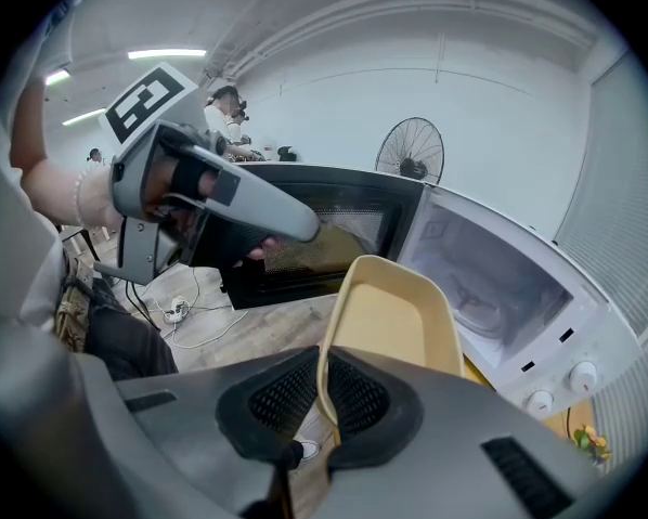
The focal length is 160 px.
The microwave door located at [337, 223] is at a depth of 26.6 cm.
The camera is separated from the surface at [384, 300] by 17.2 cm.
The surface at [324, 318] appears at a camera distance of 110.7 cm.
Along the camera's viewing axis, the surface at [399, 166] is 118.4 cm out.
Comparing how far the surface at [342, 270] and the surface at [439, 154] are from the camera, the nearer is the surface at [342, 270].
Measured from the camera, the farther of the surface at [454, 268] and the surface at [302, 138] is the surface at [302, 138].
